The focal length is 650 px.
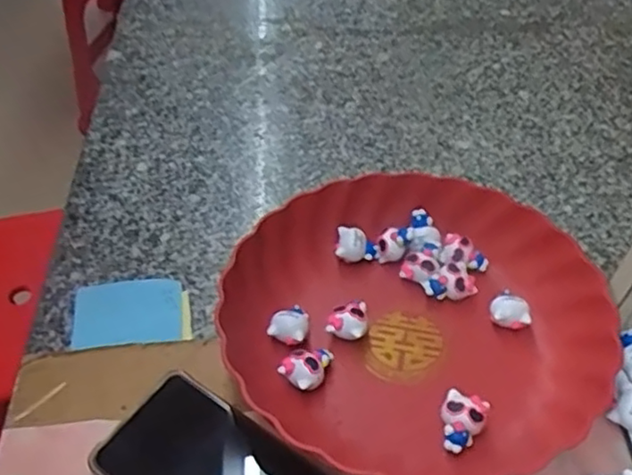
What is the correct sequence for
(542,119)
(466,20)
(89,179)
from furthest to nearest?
(466,20), (542,119), (89,179)

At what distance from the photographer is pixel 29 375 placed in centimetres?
41.6

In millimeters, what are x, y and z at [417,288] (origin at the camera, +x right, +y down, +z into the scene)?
(73, 37, 465)

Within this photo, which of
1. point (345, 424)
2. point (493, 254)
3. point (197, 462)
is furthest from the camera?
point (493, 254)

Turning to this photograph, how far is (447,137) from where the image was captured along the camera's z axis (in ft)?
1.91

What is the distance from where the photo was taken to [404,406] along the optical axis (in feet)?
1.31

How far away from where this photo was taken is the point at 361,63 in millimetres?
645

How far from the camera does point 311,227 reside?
0.47m

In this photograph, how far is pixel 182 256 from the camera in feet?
1.60

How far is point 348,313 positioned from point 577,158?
0.28 m

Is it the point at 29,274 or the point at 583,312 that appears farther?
the point at 29,274

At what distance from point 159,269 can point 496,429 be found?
260 millimetres

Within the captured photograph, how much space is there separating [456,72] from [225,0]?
0.26 metres

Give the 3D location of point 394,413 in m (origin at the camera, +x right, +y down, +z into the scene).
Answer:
(0.048, 0.109, 0.398)

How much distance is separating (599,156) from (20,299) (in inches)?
25.30

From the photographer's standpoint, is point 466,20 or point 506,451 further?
point 466,20

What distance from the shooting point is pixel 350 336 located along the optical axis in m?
0.43

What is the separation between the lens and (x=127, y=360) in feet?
1.41

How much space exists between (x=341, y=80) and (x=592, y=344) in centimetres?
35.2

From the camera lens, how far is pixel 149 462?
36.6 centimetres

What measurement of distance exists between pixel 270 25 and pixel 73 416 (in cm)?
46.2

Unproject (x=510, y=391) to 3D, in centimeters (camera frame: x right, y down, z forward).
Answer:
(12.3, 9.7, 40.8)

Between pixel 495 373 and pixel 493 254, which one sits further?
pixel 493 254
